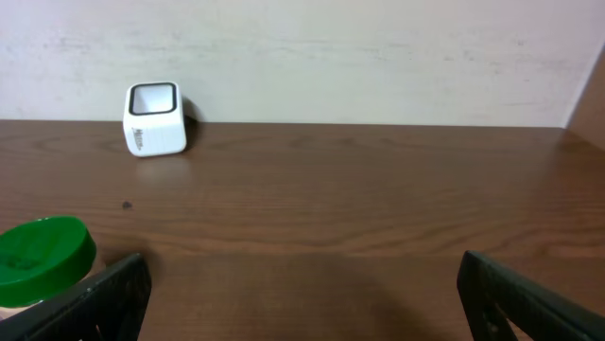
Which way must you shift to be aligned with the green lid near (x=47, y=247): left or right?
My answer: left.
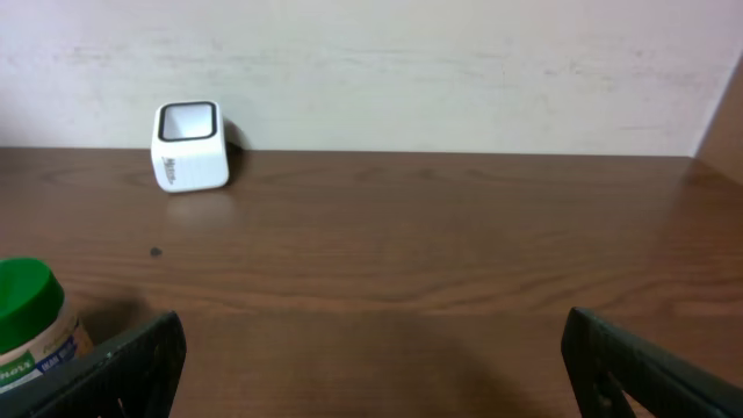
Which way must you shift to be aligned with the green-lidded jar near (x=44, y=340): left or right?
My answer: left.
